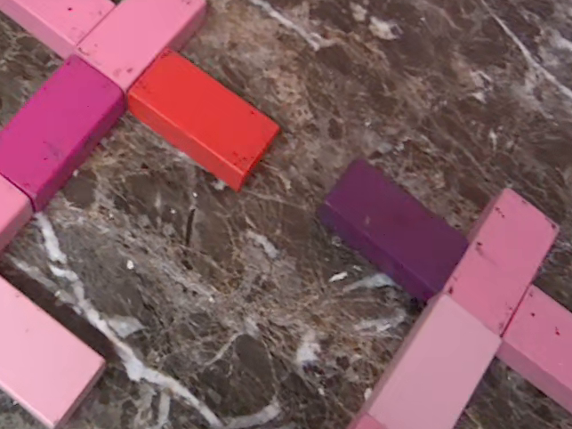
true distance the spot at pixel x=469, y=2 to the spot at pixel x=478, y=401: 20 cm
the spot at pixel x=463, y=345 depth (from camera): 25 cm
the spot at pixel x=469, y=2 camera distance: 35 cm
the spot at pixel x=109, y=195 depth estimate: 25 cm
